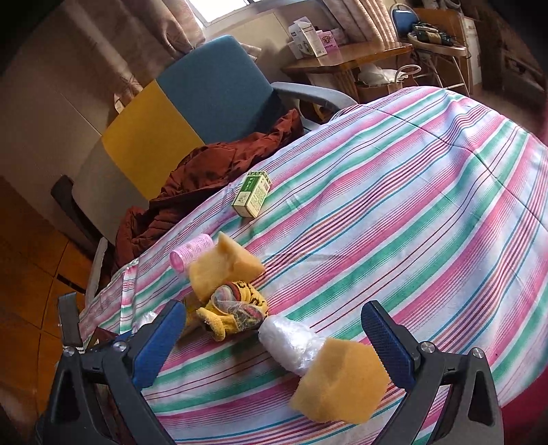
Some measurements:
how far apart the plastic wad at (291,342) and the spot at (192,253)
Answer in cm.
Roughly 16.9 cm in a straight line.
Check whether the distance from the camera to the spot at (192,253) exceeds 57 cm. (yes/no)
No.
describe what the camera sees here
A tilted view of a table with a striped cloth holding a small carton, a pink cylinder, a crumpled white wad and some tan and yellow items, with dark gripper fingers at the bottom and a chair and a wooden table behind.
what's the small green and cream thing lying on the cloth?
A small carton or box
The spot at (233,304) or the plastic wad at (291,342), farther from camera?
The spot at (233,304).
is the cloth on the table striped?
Yes, it's striped
